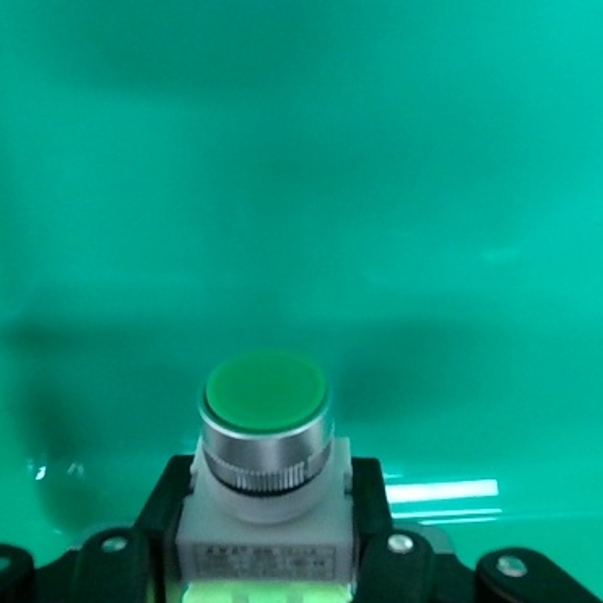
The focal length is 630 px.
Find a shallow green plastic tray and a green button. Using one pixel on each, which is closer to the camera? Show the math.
Shallow green plastic tray: at (457, 129), depth ≈ 15.4 cm
Green button: at (265, 392), depth ≈ 12.6 cm
Comparison: 12.6 < 15.4
Closer to the camera: green button
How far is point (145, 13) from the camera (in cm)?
13.7
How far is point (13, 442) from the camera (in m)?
0.19
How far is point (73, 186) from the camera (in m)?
0.15
